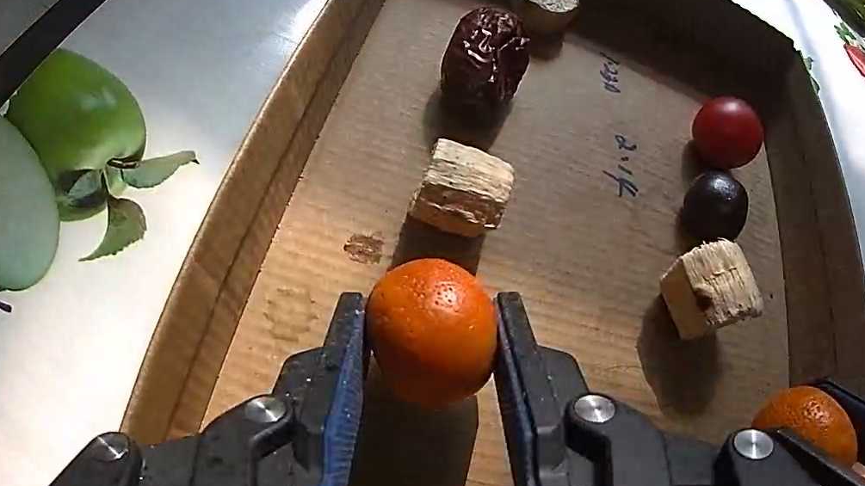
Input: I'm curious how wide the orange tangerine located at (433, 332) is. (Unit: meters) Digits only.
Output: 0.027
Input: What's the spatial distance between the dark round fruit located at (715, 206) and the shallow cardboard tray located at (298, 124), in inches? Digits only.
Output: 5.5
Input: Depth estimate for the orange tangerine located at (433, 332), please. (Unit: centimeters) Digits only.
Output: 9.9
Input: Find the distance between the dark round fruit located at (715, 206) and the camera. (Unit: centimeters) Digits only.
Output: 16.4
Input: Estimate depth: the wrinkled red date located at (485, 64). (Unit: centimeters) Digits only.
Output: 16.1
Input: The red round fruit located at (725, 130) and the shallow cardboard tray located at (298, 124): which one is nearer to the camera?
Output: shallow cardboard tray
